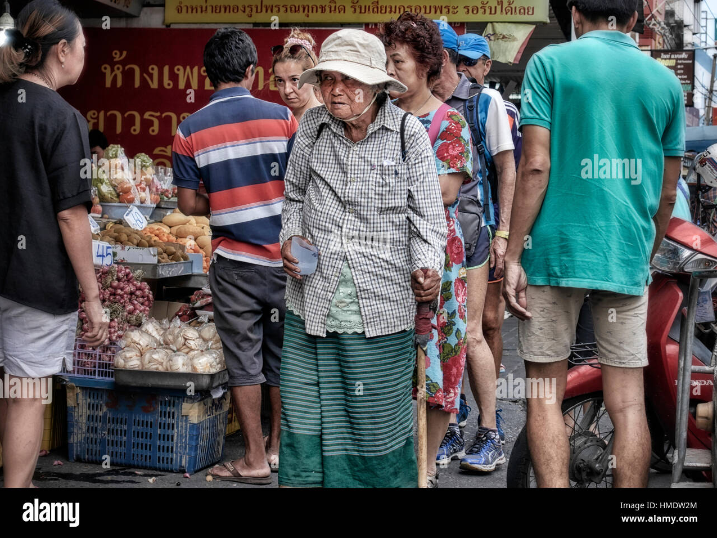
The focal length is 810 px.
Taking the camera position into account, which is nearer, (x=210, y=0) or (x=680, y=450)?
(x=680, y=450)

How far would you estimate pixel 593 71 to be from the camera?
10.00ft

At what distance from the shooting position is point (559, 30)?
12.0m

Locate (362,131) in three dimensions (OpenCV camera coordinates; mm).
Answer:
(15, -533, 3135)

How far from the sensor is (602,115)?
305cm

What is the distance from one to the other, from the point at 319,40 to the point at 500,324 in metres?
4.11

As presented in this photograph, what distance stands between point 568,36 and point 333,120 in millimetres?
8743

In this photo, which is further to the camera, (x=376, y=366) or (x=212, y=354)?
(x=212, y=354)

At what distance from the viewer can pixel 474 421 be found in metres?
5.82

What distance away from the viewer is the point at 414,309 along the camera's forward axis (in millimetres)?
3191

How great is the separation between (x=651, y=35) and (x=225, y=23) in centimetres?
1831

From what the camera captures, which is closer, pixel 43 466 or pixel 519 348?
pixel 519 348

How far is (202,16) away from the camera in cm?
825

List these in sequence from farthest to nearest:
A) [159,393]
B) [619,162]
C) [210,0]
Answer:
[210,0]
[159,393]
[619,162]

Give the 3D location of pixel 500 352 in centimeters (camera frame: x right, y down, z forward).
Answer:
(90, 53, 509)

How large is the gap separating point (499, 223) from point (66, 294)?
8.36 feet

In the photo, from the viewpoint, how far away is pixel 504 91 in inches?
689

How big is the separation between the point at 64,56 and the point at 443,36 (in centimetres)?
207

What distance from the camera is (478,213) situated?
14.3ft

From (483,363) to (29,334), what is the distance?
2.40m

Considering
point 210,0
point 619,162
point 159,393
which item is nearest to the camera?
point 619,162

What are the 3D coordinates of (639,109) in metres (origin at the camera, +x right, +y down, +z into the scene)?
(1.07, -0.61, 3.06)

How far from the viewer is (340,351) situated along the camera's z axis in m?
3.10
